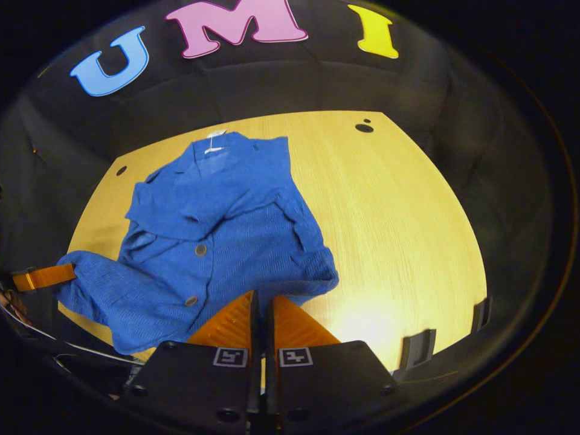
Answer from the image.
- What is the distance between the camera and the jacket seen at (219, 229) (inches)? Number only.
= 12.2
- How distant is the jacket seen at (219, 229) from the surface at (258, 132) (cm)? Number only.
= 39.3
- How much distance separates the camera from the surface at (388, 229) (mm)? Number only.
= 307
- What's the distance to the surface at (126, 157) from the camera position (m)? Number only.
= 0.558
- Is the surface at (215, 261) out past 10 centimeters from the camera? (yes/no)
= yes
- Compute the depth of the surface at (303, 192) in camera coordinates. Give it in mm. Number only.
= 367
